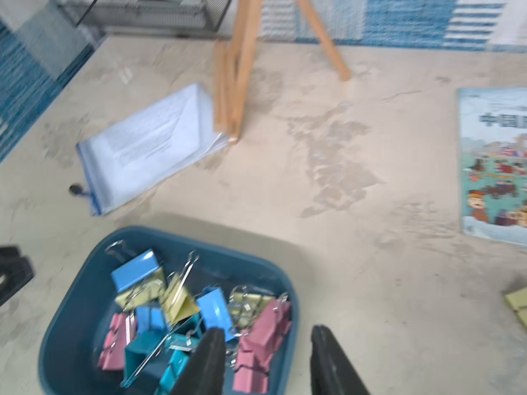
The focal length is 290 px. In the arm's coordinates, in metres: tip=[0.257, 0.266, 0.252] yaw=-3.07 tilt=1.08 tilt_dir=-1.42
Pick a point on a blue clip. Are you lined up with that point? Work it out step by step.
Blue clip: pixel (142, 265)
Going straight down, the gripper lands at: (305, 381)
Offset right in the image ≈ -0.187 m
Offset up in the image ≈ 0.108 m
Image right, in the arm's axes = (cos(yaw), sin(yaw)) = (cos(-3.07), sin(-3.07)) = (-0.997, -0.072)
Image up, in the arm's axes = (-sin(yaw), cos(yaw)) = (0.072, -0.997)
Move = offset right × image right + offset up × image up = -0.187 × (-0.997, -0.072) + 0.108 × (0.072, -0.997) = (0.194, -0.094) m
Goal = tip + move = (0.257, 0.266) + (0.194, -0.094) = (0.451, 0.172) m
Length of the move = √(0.194² + (-0.094)²) = 0.216 m
Lined up (within 0.02 m)? 0.216 ≥ 0.02, so no
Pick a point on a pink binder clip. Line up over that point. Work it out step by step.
Pink binder clip: pixel (111, 353)
Going straight down, the gripper lands at: (305, 381)
Offset right in the image ≈ -0.207 m
Offset up in the image ≈ 0.023 m
Image right, in the arm's axes = (cos(yaw), sin(yaw)) = (cos(-3.07), sin(-3.07)) = (-0.997, -0.072)
Image up, in the arm's axes = (-sin(yaw), cos(yaw)) = (0.072, -0.997)
Move = offset right × image right + offset up × image up = -0.207 × (-0.997, -0.072) + 0.023 × (0.072, -0.997) = (0.208, -0.008) m
Goal = tip + move = (0.257, 0.266) + (0.208, -0.008) = (0.465, 0.258) m
Length of the move = √(0.208² + (-0.008)²) = 0.208 m
Lined up before the move (within 0.02 m)? 0.208 ≥ 0.02, so no
